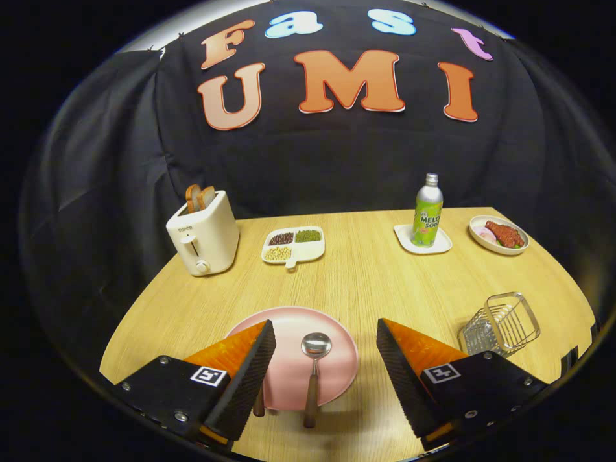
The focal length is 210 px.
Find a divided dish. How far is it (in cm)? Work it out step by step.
Location: (292, 245)
Edges: (261, 251), (325, 245)
Size in pixels = sqrt((325 - 261)^2 + (251 - 245)^2) = 64 px
Physical size: about 16.1 cm
Distance from the camera = focal length * physical size / size in pixels = 210 * 16.1 / 64 = 52.8 cm
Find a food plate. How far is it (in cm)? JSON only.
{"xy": [499, 235], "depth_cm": 43.7}
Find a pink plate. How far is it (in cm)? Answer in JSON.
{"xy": [342, 377], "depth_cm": 22.4}
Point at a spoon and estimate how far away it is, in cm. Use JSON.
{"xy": [314, 374], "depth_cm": 22.9}
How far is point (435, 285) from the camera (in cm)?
37.2
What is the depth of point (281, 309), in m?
0.332
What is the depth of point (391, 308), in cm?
34.0
